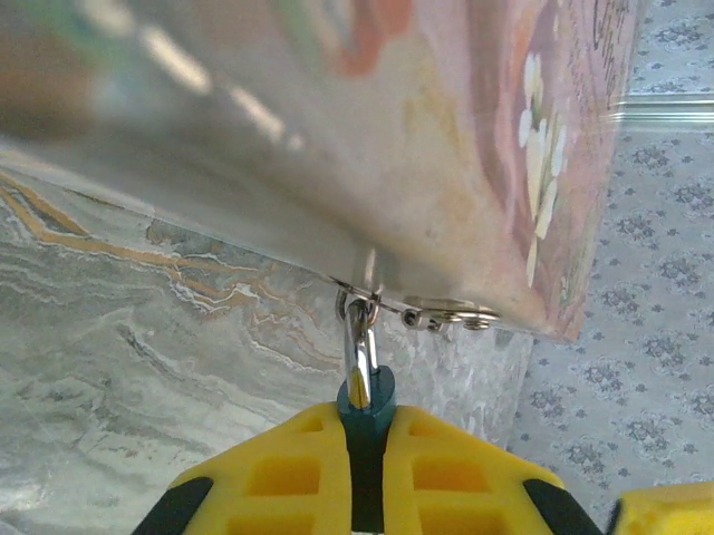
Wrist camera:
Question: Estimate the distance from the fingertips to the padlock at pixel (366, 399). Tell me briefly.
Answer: Around 14 millimetres, I'd say.

